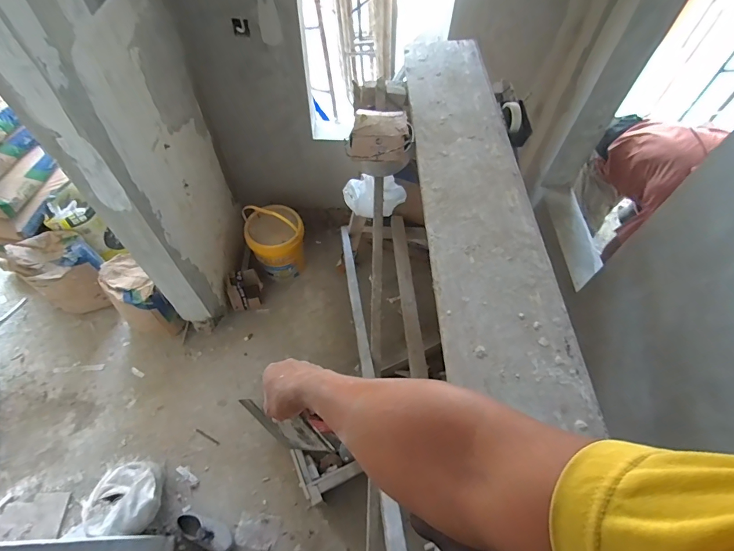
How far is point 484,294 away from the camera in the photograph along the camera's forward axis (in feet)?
2.765

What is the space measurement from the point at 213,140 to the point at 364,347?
1434 mm

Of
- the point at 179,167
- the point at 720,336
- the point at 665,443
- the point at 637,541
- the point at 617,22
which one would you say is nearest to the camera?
the point at 637,541

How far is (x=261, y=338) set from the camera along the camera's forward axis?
87.10 inches

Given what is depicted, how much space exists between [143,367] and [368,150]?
181.4 centimetres

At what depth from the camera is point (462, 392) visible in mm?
276

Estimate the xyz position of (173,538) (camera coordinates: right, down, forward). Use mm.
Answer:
(-842, 1143, 1674)

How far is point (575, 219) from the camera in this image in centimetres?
179.5

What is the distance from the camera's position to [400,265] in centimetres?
195.2

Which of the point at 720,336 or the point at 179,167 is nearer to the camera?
the point at 720,336

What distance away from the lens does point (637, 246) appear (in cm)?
115.7

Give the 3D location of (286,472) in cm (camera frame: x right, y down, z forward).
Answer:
(-39.6, 97.1, 189.6)

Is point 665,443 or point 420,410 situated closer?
point 420,410

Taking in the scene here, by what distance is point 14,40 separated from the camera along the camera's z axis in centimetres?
85.9

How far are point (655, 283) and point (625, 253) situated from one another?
0.133 m

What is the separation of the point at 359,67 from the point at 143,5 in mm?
1461

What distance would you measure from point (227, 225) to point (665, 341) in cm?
207.2

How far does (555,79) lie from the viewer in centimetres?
171.7

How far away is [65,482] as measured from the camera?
5.973 ft

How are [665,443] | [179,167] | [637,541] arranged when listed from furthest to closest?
[179,167] > [665,443] > [637,541]

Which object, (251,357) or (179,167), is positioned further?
(251,357)

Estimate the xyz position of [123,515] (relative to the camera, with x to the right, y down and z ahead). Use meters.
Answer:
(-0.979, 0.963, 1.548)

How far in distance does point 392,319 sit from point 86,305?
169.2 cm
